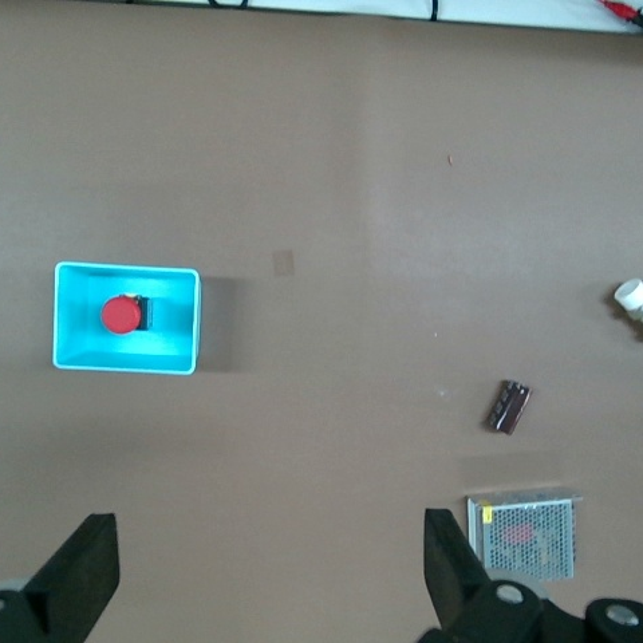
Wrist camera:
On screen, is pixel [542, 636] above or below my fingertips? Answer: below
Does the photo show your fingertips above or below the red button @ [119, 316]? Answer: below
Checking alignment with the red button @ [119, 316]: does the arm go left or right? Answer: left
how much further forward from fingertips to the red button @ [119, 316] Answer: ~14.1 inches
